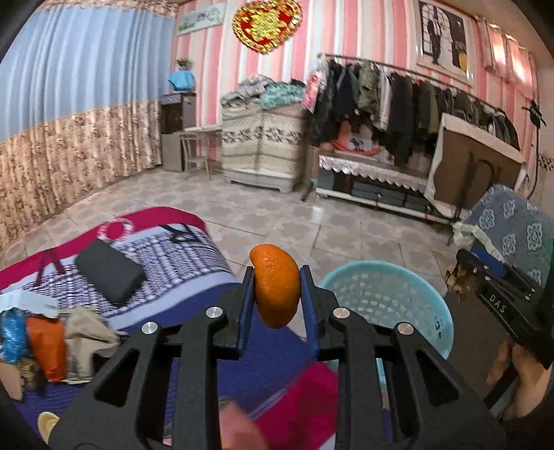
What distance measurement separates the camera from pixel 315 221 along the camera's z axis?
1560mm

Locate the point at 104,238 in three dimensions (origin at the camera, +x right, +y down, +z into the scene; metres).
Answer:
(-0.341, 0.034, 0.320)

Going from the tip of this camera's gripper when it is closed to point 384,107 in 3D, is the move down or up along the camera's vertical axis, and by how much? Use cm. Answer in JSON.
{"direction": "up", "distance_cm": 90.6}

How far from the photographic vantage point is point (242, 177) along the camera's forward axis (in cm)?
203.2

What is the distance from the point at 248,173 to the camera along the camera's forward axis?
198.6 centimetres

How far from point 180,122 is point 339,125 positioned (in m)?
1.82

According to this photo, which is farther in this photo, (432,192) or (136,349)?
(432,192)

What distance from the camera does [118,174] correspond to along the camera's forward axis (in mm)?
2034

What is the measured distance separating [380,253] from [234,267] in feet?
2.95

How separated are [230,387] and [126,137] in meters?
2.76

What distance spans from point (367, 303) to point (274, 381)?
11.92 inches

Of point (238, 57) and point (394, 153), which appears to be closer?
point (394, 153)

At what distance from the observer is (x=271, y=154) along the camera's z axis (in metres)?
1.84

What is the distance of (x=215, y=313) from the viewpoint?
72 millimetres

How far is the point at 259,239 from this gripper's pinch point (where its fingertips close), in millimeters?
1177

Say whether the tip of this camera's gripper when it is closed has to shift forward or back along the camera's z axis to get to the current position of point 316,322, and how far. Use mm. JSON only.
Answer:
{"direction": "back", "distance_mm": 59}

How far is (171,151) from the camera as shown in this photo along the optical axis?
2383 mm

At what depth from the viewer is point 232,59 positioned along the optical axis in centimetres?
193.4

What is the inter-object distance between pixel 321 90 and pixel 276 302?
5.761ft

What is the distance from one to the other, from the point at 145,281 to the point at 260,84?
1.95m

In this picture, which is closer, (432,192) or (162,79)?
(432,192)

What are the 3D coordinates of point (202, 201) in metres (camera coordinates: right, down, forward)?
(-0.632, -0.163, 1.730)

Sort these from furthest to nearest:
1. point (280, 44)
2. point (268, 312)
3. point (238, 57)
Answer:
point (238, 57), point (280, 44), point (268, 312)

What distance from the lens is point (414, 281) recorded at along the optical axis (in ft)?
1.11

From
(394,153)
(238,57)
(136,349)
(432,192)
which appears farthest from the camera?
(238,57)

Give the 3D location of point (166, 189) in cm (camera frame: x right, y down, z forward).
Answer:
(-110.5, -30.9, 191.9)

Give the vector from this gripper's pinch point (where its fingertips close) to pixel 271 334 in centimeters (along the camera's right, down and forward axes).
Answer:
(-0.6, 10.4, 10.6)
